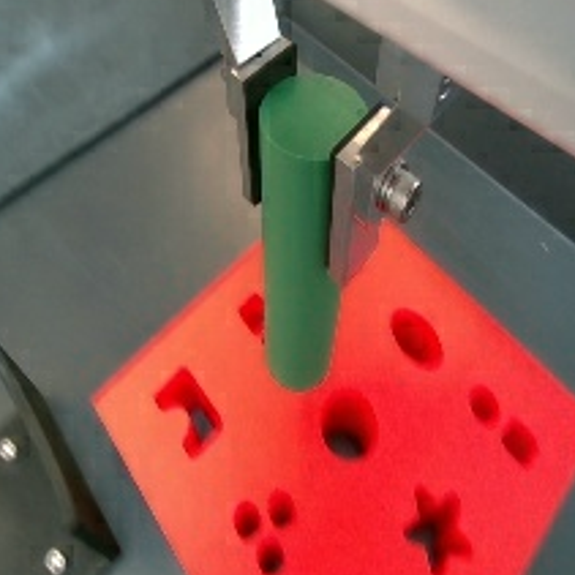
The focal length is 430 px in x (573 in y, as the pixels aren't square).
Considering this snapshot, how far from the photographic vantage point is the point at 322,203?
12.4cm

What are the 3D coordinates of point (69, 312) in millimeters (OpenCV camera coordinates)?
(-185, 16, 357)

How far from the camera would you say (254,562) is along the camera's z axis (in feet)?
0.747

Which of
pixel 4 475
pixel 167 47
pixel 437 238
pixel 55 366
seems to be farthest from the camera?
pixel 167 47

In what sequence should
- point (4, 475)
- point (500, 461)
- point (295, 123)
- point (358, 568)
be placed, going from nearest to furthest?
point (295, 123)
point (358, 568)
point (500, 461)
point (4, 475)

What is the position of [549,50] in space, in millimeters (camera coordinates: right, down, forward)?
(38, -26, 63)

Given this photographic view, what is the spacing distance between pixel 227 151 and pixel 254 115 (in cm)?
32.2

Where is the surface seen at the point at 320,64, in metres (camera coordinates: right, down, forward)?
(0.039, -0.199, 0.511)

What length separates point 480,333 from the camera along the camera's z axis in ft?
0.954

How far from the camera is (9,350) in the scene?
1.120 ft

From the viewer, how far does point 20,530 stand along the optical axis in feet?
0.902

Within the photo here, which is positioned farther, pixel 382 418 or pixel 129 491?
pixel 129 491

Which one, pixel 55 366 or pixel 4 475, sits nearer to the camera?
pixel 4 475

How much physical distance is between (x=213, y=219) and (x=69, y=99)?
0.184 metres

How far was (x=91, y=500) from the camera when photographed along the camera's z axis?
0.903 feet

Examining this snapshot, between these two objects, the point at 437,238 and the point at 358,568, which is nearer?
the point at 358,568

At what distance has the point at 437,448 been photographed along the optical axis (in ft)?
0.839

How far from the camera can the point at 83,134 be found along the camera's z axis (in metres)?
0.441

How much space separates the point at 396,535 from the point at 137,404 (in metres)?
0.167

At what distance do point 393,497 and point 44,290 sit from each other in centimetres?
31.2

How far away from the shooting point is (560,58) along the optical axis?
0.205 ft

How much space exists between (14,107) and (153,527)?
1.093 ft

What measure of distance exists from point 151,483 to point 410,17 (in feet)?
0.764
